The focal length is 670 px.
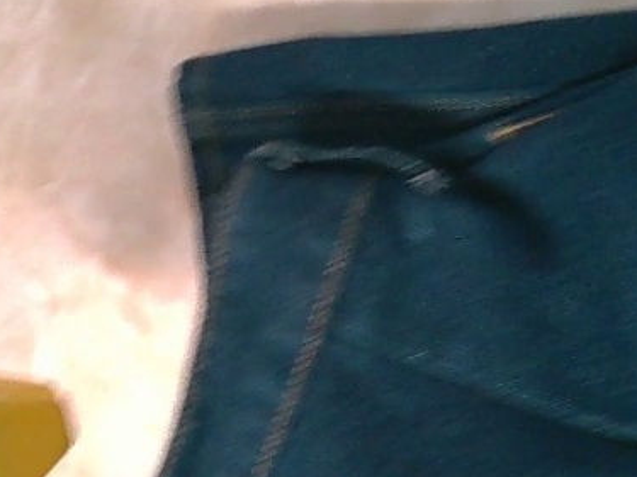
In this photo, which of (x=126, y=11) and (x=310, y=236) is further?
(x=126, y=11)

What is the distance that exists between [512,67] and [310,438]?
0.13 metres

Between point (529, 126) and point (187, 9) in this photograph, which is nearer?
point (529, 126)

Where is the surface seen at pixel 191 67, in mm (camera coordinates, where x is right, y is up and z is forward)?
(-50, 67, 261)

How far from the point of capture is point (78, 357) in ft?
1.11

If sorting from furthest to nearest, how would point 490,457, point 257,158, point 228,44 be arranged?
1. point 228,44
2. point 257,158
3. point 490,457

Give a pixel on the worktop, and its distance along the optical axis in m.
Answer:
(50, 58), 0.372 m

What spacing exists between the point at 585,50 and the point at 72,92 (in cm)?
26.4

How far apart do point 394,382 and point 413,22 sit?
0.14 metres

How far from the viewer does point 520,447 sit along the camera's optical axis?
0.573ft

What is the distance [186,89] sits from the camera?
262mm

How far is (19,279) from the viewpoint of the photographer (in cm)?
37.1

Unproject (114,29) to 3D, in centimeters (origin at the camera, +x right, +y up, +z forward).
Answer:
(-10.6, 10.8, 34.2)

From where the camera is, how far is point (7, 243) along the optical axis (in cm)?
38.0

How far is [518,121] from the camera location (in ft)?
0.68

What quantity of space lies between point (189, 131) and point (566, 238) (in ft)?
0.48

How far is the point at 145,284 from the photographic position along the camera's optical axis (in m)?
0.32

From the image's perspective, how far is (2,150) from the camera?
39.1cm
